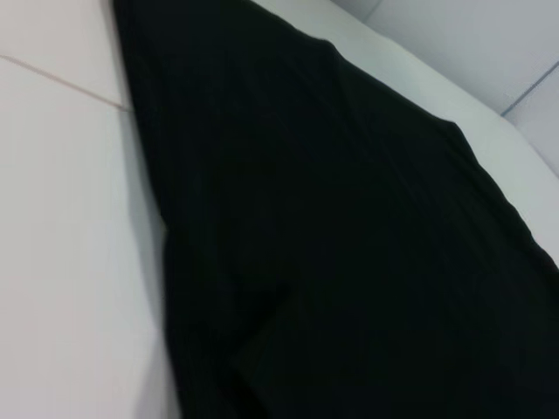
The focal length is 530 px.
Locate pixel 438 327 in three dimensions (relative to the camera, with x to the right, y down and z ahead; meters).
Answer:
(0.107, 0.075, 0.350)

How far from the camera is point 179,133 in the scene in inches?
12.67

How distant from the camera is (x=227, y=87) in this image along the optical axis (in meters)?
0.408

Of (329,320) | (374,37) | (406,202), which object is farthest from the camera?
(374,37)

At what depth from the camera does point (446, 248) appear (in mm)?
452

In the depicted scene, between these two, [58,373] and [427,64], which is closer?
[58,373]

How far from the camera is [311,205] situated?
1.178 ft

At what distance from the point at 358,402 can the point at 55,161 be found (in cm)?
17.9

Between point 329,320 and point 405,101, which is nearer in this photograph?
point 329,320

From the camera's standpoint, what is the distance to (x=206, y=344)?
21.8 centimetres

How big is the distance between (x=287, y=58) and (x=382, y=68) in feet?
0.867

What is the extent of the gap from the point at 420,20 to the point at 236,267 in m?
0.886

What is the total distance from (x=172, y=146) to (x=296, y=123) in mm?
157

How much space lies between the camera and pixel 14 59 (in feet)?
0.912

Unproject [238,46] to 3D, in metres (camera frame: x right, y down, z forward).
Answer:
(-0.032, -0.149, 0.479)

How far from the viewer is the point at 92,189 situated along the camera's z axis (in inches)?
9.62

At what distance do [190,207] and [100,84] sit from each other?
3.75 inches

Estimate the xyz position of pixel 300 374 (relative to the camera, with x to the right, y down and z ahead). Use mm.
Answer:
(12, 72, 239)

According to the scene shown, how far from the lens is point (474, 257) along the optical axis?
0.478 meters

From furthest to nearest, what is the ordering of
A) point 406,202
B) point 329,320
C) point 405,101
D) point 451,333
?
point 405,101
point 406,202
point 451,333
point 329,320

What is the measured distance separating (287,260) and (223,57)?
22.0 centimetres

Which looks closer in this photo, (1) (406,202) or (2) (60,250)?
(2) (60,250)

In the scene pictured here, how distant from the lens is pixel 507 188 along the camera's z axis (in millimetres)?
722
